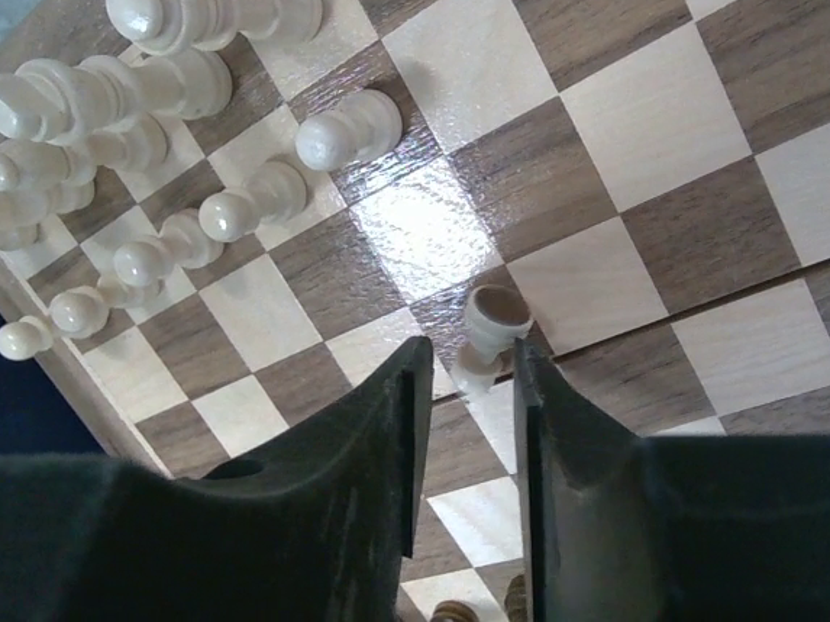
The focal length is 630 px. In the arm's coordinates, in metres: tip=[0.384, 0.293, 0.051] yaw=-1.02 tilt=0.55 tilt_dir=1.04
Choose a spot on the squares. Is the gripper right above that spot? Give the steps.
Squares: pixel (684, 115)
Going straight down, the gripper lands at: (483, 334)
Gap right in the image ≈ 0.042 m
Gap up in the image ≈ 0.054 m
Image right, in the arm's axes = (cos(yaw), sin(yaw)) = (cos(-1.02), sin(-1.02)) = (0.523, -0.852)
Image up, in the arm's axes = (-sin(yaw), cos(yaw)) = (0.852, 0.523)
Move = gap right × image right + gap up × image up = 0.042 × (0.523, -0.852) + 0.054 × (0.852, 0.523) = (0.068, -0.008) m
New position = tip + move = (0.384, 0.293) + (0.068, -0.008) = (0.452, 0.285) m
Distance to move = √(0.068² + (-0.008)²) = 0.068 m
Lined up (within 0.02 m)? 0.068 ≥ 0.02, so no
